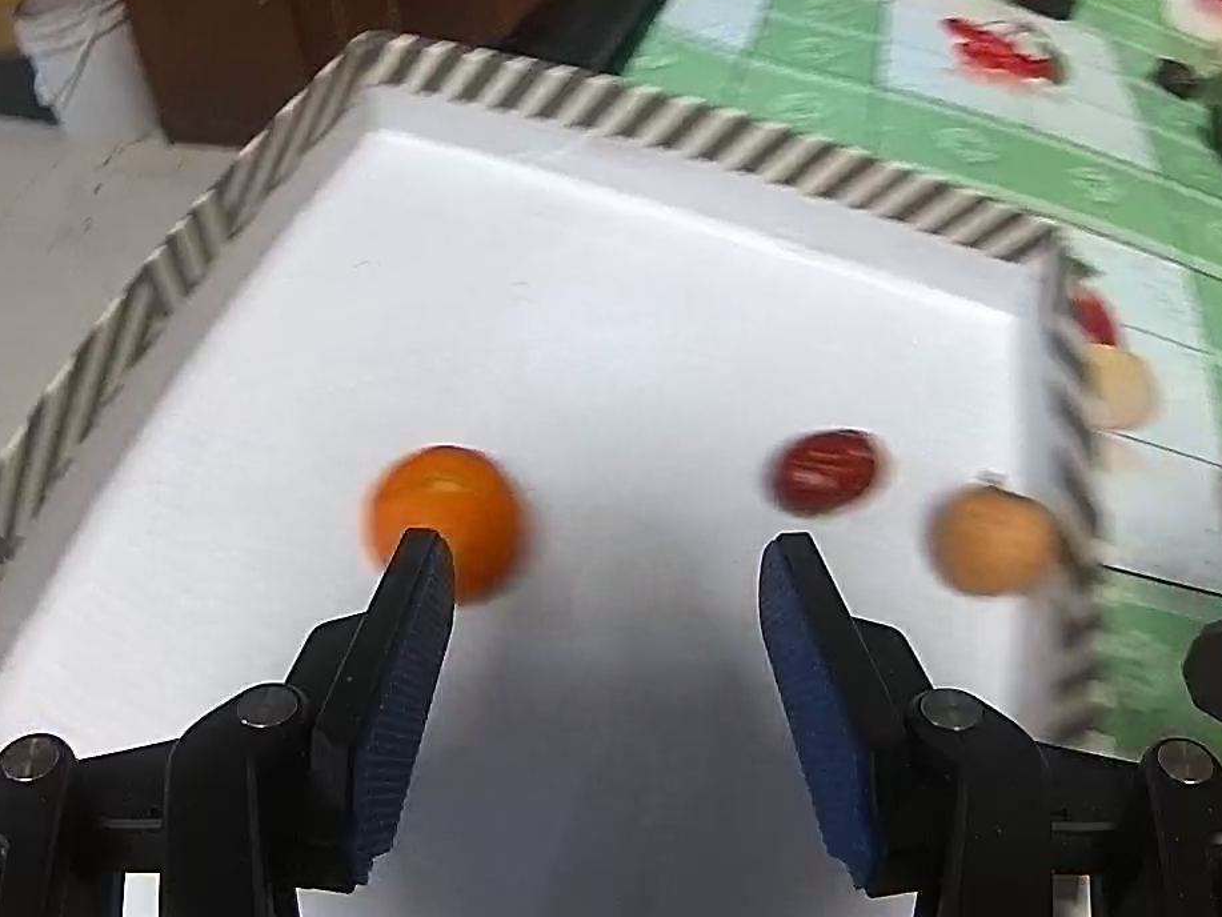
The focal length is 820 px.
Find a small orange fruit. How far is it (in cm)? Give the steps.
Pixel: (447, 489)
Opposite edges: (378, 484), (522, 551)
Apparent span = sqrt((522 - 378)^2 + (551 - 484)^2) = 159 px
Actual span: about 3.1 cm
Depth = focal length * actual span / apparent span = 820 * 3.1 / 159 = 16.0 cm
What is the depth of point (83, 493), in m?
0.160
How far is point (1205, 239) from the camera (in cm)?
27.0
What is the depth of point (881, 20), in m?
0.361
